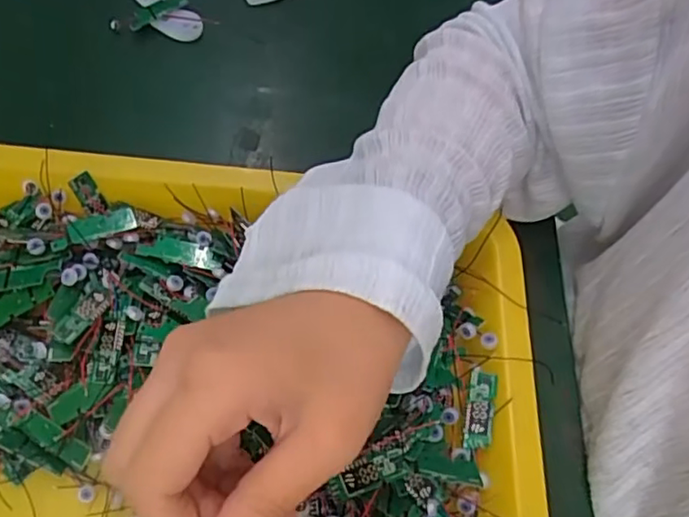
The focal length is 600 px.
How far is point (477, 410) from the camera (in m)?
0.279
